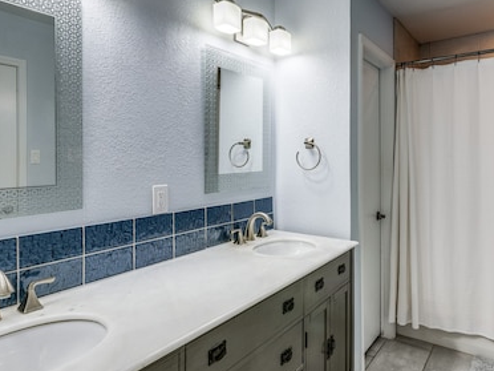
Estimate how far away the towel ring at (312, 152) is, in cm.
219.3
